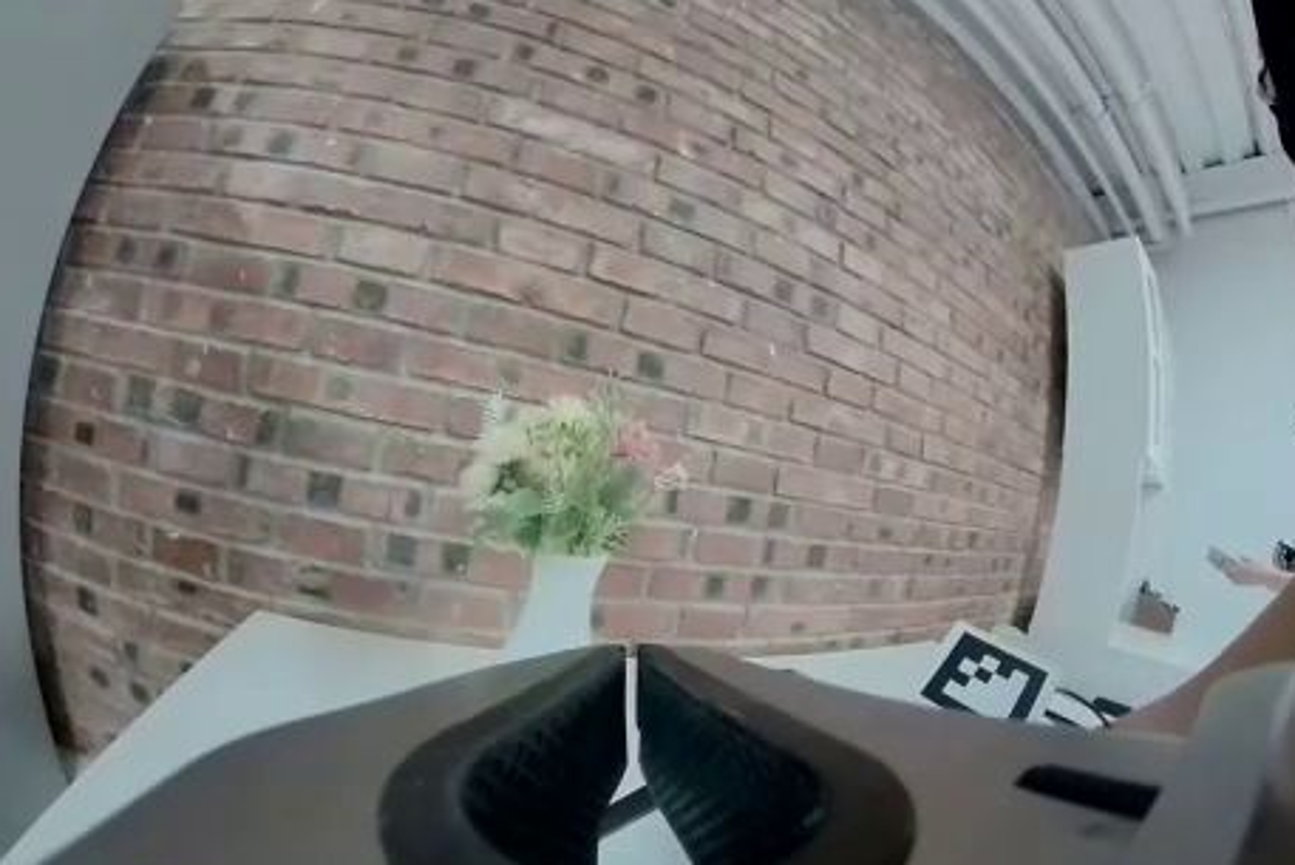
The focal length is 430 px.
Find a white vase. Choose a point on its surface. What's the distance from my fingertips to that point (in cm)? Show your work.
Where the fingertips would meet: at (665, 637), depth ~ 11.0 cm
White vase: at (553, 625), depth ~ 30.7 cm
Forward = object depth - fingertip depth = 30.7 - 11.0 = 19.7 cm
Right of the fingertips ~ -7.0 cm
Down from the fingertips ~ 8.7 cm
Straight-line distance = sqrt(forward**2 + right**2 + down**2) = sqrt(19.7**2 + (-7.0)**2 + 8.7**2) = 22.6 cm
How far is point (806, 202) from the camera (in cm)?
68.3
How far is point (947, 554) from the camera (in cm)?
87.6
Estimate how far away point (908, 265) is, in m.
0.786
